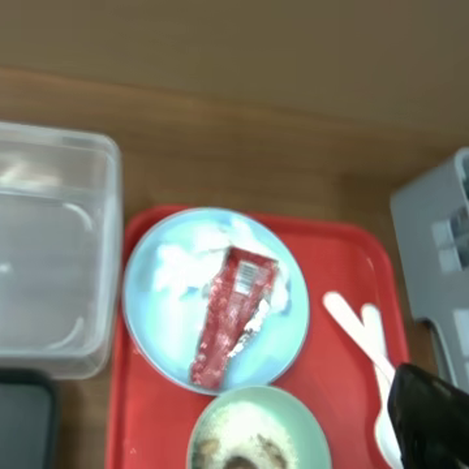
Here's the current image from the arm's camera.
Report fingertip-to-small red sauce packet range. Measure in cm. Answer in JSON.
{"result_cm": 29.8}
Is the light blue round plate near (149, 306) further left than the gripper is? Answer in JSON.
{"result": true}
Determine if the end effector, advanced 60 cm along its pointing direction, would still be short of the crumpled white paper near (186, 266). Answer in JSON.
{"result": false}
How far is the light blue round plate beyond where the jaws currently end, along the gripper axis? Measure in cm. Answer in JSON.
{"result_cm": 26.6}
